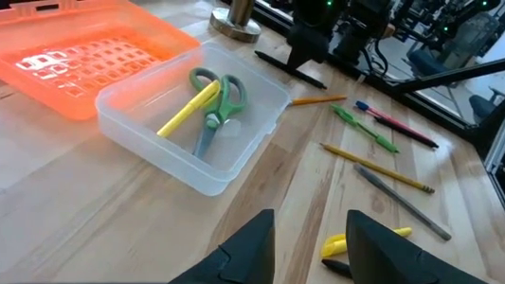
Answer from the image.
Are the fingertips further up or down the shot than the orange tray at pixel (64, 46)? down
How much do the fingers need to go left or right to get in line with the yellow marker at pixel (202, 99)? left: 10.5 centimeters
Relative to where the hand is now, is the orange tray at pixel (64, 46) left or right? left
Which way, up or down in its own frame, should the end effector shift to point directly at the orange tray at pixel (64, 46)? up
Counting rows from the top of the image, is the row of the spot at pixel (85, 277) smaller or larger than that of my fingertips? larger
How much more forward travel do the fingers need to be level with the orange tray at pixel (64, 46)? 26.3 centimeters
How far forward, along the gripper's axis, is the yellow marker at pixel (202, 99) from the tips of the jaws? 24.9 centimeters
